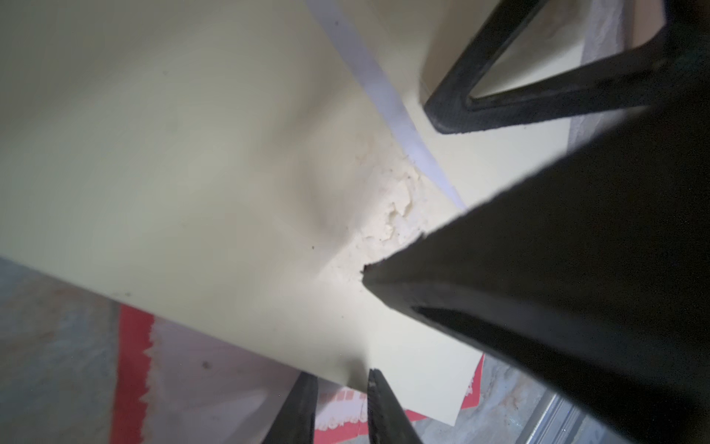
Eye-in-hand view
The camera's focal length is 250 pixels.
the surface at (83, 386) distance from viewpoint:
7 centimetres
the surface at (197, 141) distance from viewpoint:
7 centimetres
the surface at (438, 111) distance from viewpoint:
10 centimetres
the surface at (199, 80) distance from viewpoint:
6 centimetres
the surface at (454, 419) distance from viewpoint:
14 centimetres
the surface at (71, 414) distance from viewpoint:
6 centimetres
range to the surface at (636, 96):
7 centimetres
